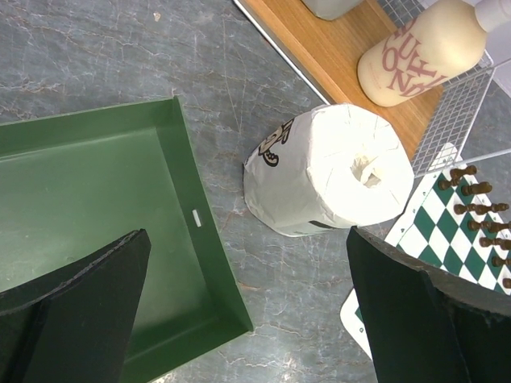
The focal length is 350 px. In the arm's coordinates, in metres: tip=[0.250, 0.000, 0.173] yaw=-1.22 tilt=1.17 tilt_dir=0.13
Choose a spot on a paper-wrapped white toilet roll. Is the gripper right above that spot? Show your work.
Paper-wrapped white toilet roll: at (328, 171)
Going straight down, the gripper lands at: (158, 257)
Offset right in the image ≈ 0.094 m
Offset up in the image ≈ 0.058 m
Image right, in the arm's axes = (cos(yaw), sin(yaw)) = (cos(-1.22), sin(-1.22)) = (0.344, -0.939)
Image up, in the arm's axes = (-sin(yaw), cos(yaw)) = (0.939, 0.344)
Move = offset right × image right + offset up × image up = 0.094 × (0.344, -0.939) + 0.058 × (0.939, 0.344) = (0.087, -0.068) m
Goal = tip + move = (0.250, 0.000) + (0.087, -0.068) = (0.337, -0.068) m
Length of the move = √(0.087² + (-0.068)²) = 0.110 m
Lined up (within 0.02 m)? 0.110 ≥ 0.02, so no
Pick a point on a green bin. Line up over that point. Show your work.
Green bin: at (29, 189)
Going straight down, the gripper lands at: (158, 257)
Offset right in the image ≈ -0.099 m
Offset up in the image ≈ 0.046 m
Image right, in the arm's axes = (cos(yaw), sin(yaw)) = (cos(-1.22), sin(-1.22)) = (0.344, -0.939)
Image up, in the arm's axes = (-sin(yaw), cos(yaw)) = (0.939, 0.344)
Move = offset right × image right + offset up × image up = -0.099 × (0.344, -0.939) + 0.046 × (0.939, 0.344) = (0.009, 0.109) m
Goal = tip + move = (0.250, 0.000) + (0.009, 0.109) = (0.259, 0.109) m
Length of the move = √(0.009² + 0.109²) = 0.109 m
Lined up before moving (within 0.02 m)? 0.109 ≥ 0.02, so no
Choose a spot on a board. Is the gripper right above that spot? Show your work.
Board: at (430, 234)
Going straight down, the gripper lands at: (158, 257)
Offset right in the image ≈ 0.355 m
Offset up in the image ≈ 0.038 m
Image right, in the arm's axes = (cos(yaw), sin(yaw)) = (cos(-1.22), sin(-1.22)) = (0.344, -0.939)
Image up, in the arm's axes = (-sin(yaw), cos(yaw)) = (0.939, 0.344)
Move = offset right × image right + offset up × image up = 0.355 × (0.344, -0.939) + 0.038 × (0.939, 0.344) = (0.158, -0.320) m
Goal = tip + move = (0.250, 0.000) + (0.158, -0.320) = (0.408, -0.320) m
Length of the move = √(0.158² + (-0.320)²) = 0.357 m
Lined up (within 0.02 m)? 0.357 ≥ 0.02, so no
